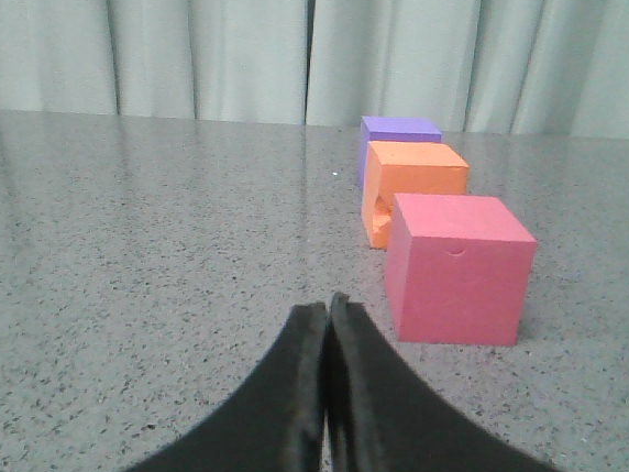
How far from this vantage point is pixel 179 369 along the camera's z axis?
0.817 feet

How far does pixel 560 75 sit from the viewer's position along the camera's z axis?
0.694m

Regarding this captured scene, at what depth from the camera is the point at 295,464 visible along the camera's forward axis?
0.065 meters

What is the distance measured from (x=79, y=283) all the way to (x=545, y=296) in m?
0.273

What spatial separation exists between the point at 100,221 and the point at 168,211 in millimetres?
49

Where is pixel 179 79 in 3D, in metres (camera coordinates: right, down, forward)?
(-0.170, -0.197, 0.680)

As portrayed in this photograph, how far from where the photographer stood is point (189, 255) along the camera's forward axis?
1.151 feet

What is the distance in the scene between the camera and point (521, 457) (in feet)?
0.217

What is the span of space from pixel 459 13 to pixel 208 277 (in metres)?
0.497

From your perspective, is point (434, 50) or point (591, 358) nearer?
point (591, 358)

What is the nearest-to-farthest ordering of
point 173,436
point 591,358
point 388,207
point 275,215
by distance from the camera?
point 173,436
point 591,358
point 388,207
point 275,215

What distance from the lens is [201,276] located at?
0.327 meters

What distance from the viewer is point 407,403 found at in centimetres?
7.8

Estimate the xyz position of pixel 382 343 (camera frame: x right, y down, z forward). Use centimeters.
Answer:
(1.2, 2.0, 9.9)

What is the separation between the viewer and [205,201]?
43.8 centimetres

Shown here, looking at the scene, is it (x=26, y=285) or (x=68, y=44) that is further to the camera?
(x=68, y=44)

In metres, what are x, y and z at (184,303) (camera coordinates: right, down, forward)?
(-0.071, 0.037, 0.300)

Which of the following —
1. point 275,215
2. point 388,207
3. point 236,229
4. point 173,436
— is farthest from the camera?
point 275,215

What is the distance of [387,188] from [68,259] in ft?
0.677

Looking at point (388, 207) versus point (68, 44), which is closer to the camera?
point (388, 207)

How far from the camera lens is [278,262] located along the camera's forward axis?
0.348 metres

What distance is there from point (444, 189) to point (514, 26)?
0.416 m

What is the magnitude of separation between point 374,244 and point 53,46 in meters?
0.516
